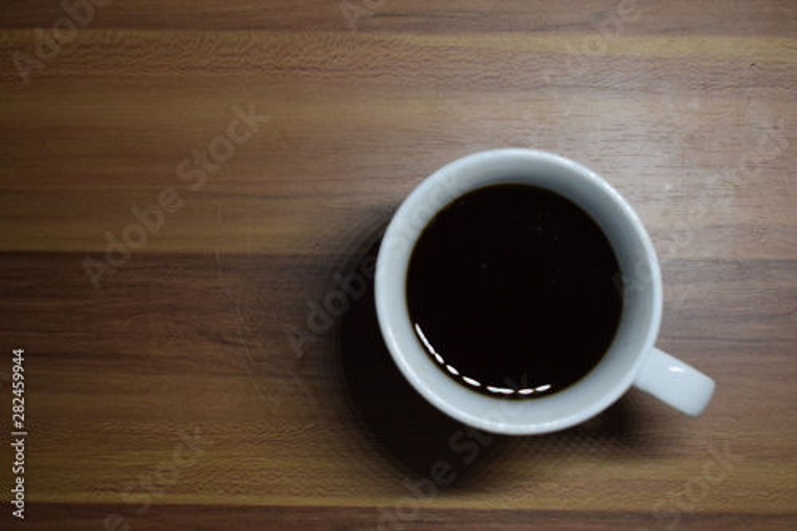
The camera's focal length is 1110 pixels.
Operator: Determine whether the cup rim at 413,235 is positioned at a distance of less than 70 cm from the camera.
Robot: Yes
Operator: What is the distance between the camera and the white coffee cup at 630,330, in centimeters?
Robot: ~33.2 cm
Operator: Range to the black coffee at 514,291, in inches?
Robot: ~13.8 in
